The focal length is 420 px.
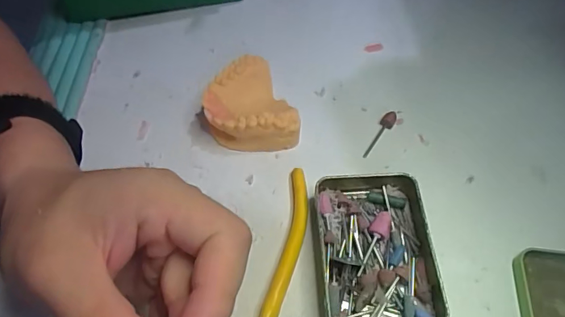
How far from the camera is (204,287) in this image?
0.473 ft

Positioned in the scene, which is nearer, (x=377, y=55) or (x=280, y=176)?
(x=280, y=176)

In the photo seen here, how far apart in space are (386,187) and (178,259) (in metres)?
0.158

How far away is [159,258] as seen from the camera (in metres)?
0.173

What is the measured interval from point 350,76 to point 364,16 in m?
0.077

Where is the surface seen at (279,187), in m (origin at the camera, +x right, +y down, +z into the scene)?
(-0.002, 0.020, 0.292)

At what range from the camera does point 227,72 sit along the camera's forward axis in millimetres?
309

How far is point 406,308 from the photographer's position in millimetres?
239

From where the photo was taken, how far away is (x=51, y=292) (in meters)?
0.149

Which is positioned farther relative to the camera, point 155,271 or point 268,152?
point 268,152

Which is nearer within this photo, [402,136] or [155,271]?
[155,271]

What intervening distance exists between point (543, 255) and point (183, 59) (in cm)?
30.1

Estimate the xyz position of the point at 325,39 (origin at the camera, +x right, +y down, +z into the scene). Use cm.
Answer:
(3.7, -10.4, 37.2)

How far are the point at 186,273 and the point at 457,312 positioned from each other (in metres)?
0.168

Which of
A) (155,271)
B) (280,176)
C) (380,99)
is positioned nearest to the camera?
(155,271)

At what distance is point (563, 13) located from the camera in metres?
0.407

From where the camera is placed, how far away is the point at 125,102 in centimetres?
33.0

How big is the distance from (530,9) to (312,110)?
0.256 meters

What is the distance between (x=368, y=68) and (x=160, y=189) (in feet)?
0.786

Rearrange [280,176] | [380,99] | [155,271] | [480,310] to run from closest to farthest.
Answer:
[155,271] → [480,310] → [280,176] → [380,99]

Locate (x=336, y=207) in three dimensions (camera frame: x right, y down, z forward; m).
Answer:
(0.035, 0.032, 0.272)

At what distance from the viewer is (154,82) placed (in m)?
0.341

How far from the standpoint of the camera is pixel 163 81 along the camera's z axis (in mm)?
342
